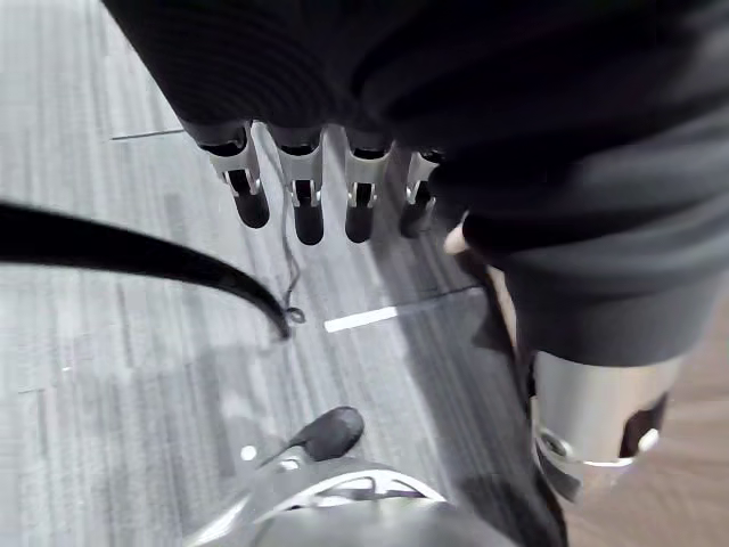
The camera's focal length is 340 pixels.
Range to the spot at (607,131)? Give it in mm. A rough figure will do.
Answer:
46 mm
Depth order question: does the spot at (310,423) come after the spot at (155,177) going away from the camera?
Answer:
no
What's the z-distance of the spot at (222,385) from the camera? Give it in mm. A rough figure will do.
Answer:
557 mm
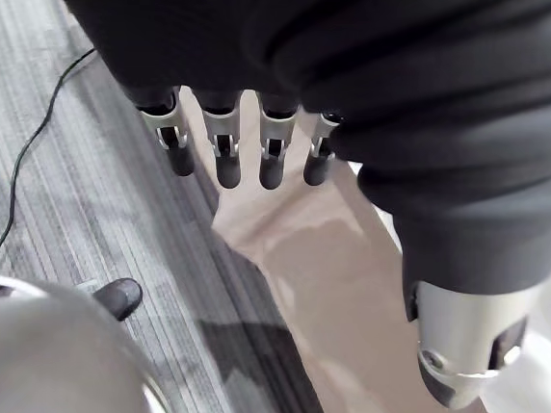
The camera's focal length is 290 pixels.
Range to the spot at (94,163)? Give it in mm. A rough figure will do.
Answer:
599 mm
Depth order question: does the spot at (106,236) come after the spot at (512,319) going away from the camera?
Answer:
yes
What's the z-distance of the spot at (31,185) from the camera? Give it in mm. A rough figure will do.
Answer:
557 mm
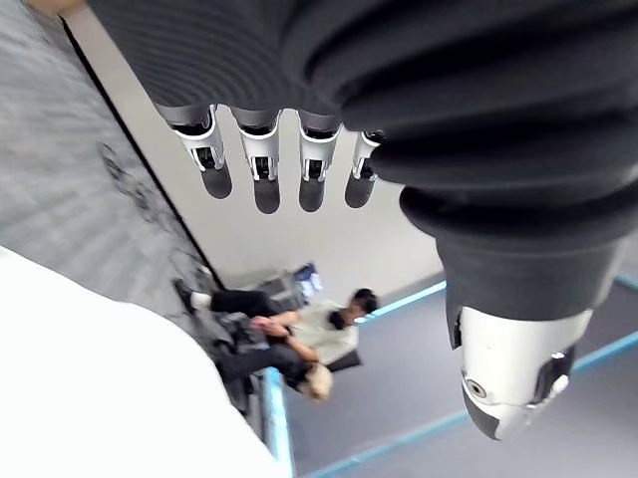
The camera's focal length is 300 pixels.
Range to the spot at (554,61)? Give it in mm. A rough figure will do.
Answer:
42 mm
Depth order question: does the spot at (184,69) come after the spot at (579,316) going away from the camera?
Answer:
no
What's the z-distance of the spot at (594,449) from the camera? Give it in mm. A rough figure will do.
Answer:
1208 mm
